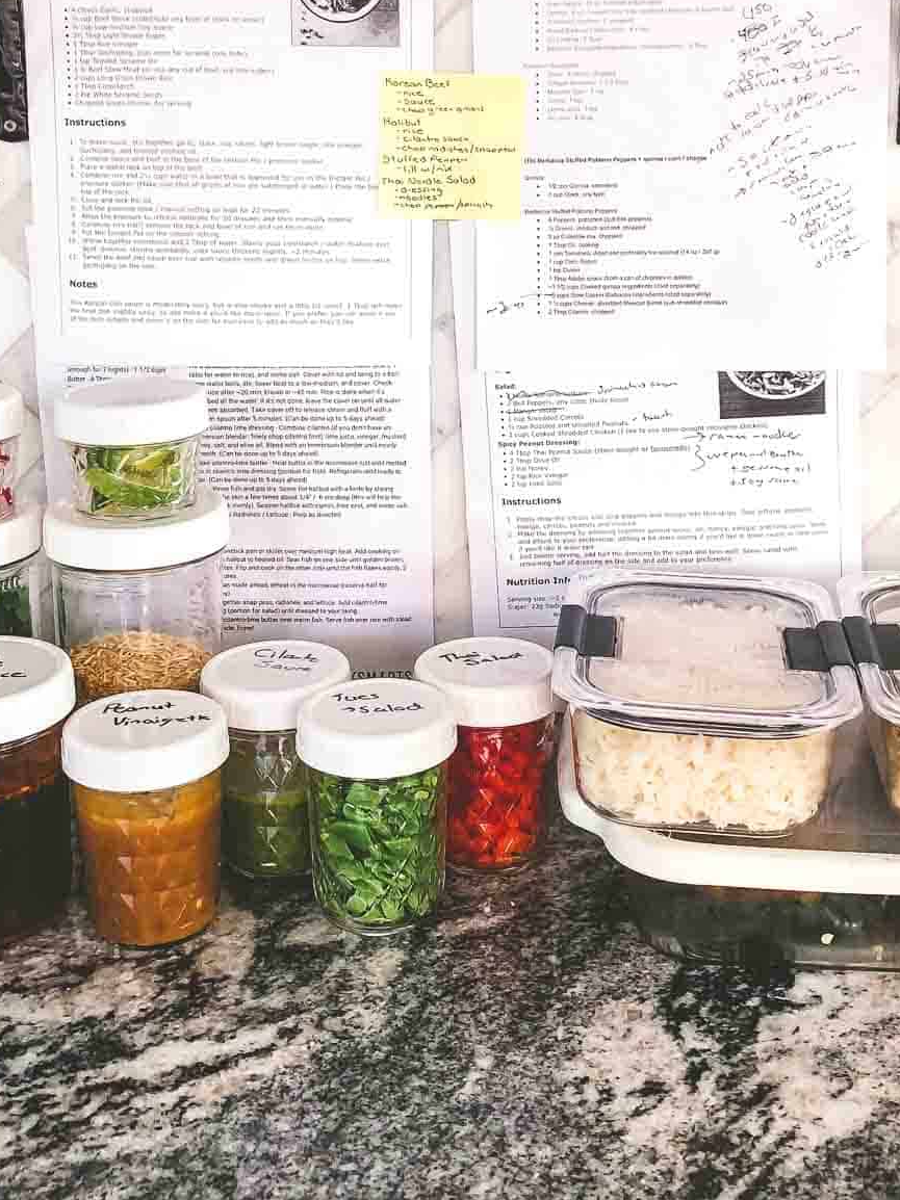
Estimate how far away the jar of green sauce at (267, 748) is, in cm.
93.8
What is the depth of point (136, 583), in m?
0.965
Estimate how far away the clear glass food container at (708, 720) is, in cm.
83.7
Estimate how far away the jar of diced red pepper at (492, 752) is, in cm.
95.1
